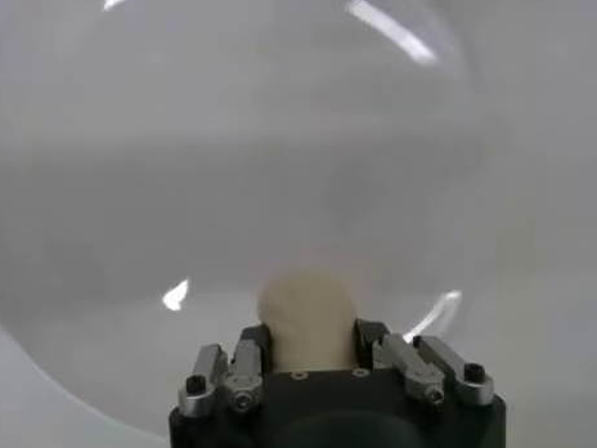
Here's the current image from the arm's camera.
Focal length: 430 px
Operator: What's the camera depth reading for point x=113, y=430 (cm)? Just the number.
Robot: 26.2
Operator: If I'm looking through this camera, how far away is point x=476, y=251 (cm)? Just the number.
Robot: 31.1
Operator: What's the distance to point x=188, y=104 from the camera position (cm)? Just the number.
Robot: 26.3
